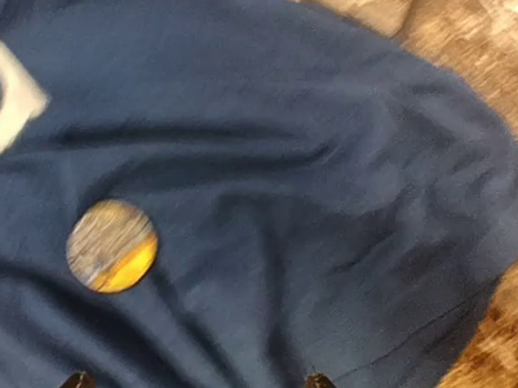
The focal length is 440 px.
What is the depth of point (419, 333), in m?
0.22
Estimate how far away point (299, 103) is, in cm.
24.3
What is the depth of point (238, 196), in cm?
23.0
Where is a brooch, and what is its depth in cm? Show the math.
Pixel: (111, 245)
Edges: (83, 283), (141, 211)
Apparent span = sqrt((141 - 83)^2 + (283 - 211)^2) = 92 px
Physical span ≈ 4.8 cm
Distance = focal length * physical span / apparent span = 440 * 4.8 / 92 = 23.0 cm
